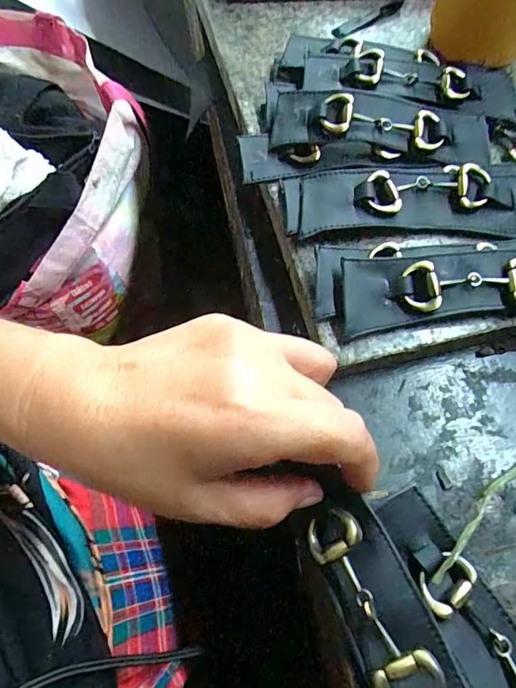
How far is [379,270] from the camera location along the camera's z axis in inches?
8.85

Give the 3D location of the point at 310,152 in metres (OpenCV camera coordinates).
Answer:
(0.032, -0.117, 0.267)

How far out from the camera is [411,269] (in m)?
0.22

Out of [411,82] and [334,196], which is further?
[411,82]

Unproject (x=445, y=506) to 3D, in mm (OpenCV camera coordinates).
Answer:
(88, 76, 205)

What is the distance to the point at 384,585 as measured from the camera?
7.08 inches

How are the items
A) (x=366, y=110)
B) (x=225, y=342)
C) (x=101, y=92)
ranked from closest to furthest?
(x=225, y=342)
(x=366, y=110)
(x=101, y=92)

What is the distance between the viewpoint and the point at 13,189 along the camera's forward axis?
338mm

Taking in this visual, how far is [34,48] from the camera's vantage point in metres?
0.43

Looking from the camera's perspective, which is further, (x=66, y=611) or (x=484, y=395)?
(x=484, y=395)

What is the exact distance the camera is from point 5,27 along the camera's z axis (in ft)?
1.37

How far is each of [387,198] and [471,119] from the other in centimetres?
9.0

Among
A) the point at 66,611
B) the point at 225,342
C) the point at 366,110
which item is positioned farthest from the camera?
the point at 366,110

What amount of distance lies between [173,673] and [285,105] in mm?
348

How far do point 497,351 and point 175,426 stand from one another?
0.610ft

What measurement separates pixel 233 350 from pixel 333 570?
0.344ft

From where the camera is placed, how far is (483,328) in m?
0.23

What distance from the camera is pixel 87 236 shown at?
36.0cm

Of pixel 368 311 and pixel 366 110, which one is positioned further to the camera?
pixel 366 110

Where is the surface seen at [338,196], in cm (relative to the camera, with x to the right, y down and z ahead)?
(4.5, -8.3, 24.6)

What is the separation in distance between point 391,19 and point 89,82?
29.2 centimetres

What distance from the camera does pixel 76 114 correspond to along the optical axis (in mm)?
385

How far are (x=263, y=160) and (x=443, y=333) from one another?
0.483 ft
